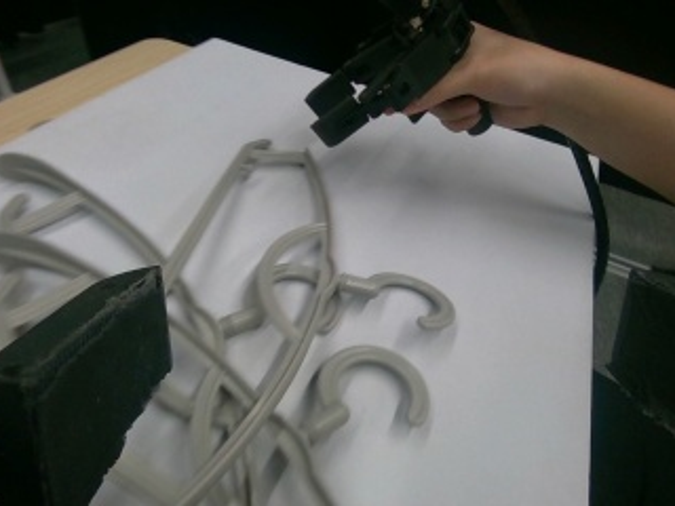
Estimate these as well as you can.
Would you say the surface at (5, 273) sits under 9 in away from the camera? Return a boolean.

false

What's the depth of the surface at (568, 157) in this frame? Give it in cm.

49.9 cm

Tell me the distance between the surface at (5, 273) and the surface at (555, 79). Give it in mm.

413 mm

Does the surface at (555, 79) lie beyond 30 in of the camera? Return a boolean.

false

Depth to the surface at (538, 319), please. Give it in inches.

13.1 in

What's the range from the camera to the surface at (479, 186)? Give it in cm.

44.1 cm

